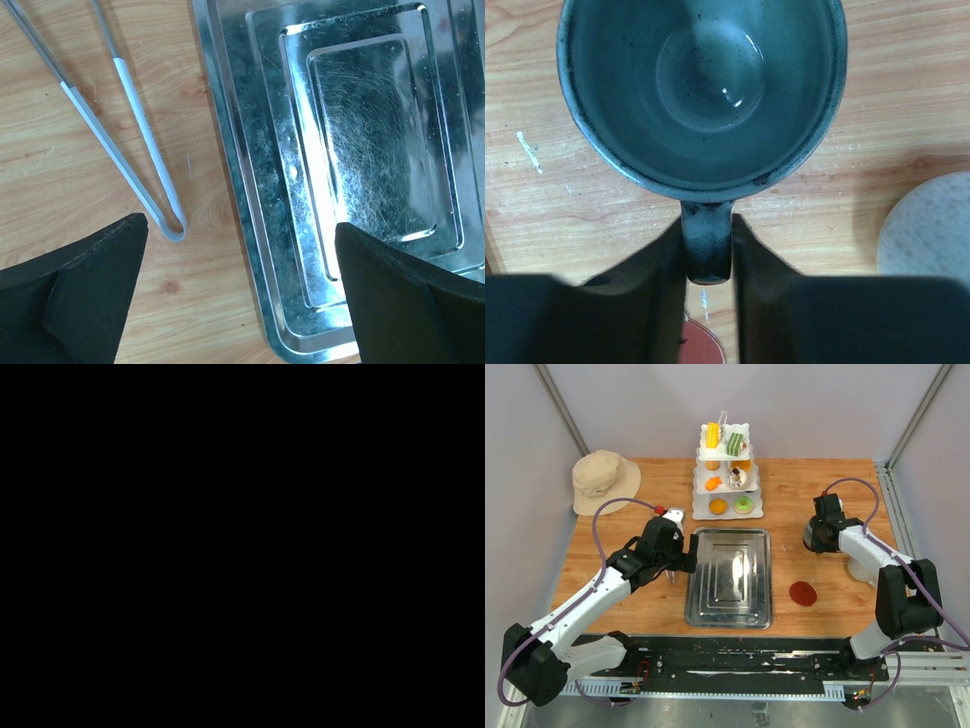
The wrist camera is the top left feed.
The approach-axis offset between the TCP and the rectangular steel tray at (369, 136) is 13.3 cm.
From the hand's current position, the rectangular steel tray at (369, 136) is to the right.
